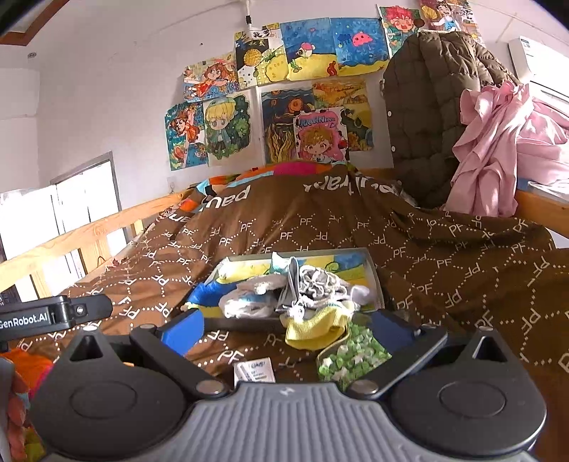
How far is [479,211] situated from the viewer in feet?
1.435

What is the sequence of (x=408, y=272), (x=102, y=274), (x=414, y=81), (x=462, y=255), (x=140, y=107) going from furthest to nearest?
(x=140, y=107) > (x=414, y=81) > (x=102, y=274) > (x=408, y=272) > (x=462, y=255)

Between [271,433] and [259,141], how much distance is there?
1308 mm

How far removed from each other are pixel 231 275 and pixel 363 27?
1.305 meters

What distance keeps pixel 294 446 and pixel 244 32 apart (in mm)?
1542

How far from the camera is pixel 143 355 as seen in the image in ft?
0.234

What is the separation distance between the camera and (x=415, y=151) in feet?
2.569

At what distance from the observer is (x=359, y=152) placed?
115.7 centimetres

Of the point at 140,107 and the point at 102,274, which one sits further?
the point at 140,107

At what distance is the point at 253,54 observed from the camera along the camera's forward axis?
3.493 ft

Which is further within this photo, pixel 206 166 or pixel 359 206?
pixel 206 166

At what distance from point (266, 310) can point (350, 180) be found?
1.756ft

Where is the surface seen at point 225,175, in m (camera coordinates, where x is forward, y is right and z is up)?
(1.299, -0.320, 0.372)

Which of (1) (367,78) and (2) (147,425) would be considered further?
(1) (367,78)

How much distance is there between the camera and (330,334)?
346 millimetres

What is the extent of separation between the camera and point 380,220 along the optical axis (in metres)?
0.662

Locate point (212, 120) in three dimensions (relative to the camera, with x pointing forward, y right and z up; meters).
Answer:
(1.218, -0.390, 0.661)

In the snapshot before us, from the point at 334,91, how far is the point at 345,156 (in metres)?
0.326

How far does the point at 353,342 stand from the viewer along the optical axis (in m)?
0.312

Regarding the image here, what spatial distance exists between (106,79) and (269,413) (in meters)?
2.082

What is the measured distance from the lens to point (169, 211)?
3.165ft

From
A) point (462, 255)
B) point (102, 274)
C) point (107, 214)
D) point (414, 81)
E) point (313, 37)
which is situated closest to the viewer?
point (462, 255)

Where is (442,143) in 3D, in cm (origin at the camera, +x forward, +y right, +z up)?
(64.4, 46.2, 31.2)
